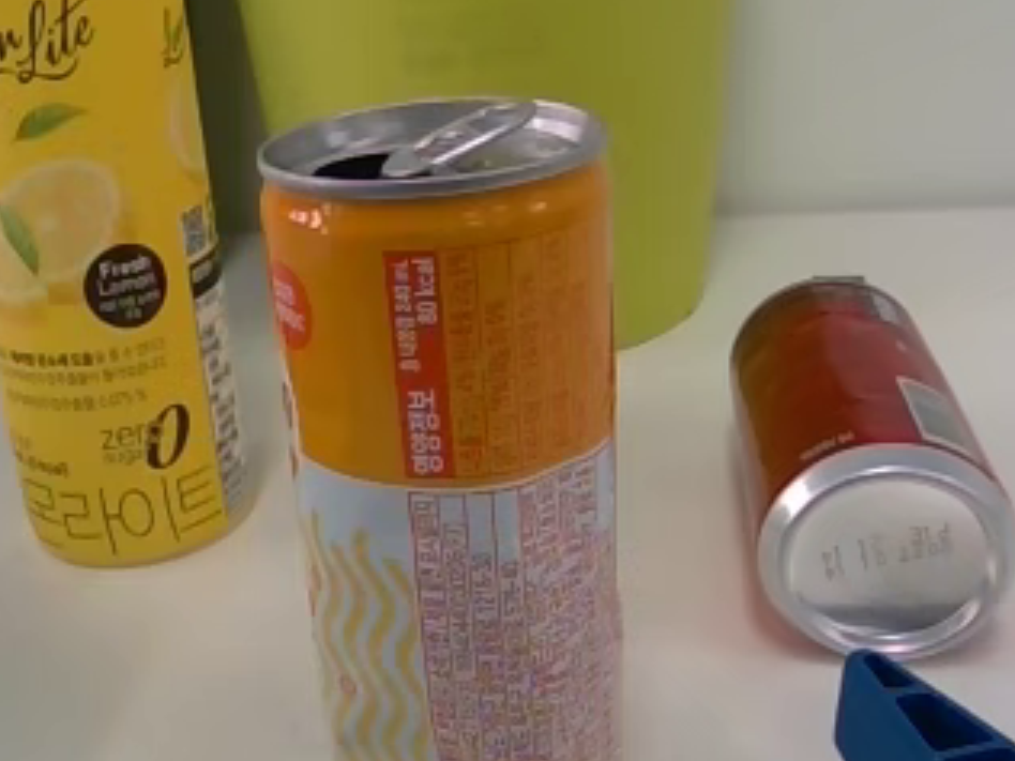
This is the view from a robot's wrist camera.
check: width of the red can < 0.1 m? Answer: yes
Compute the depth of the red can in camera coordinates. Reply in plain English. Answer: From the viewpoint of this photo, the red can is 0.253 m away.
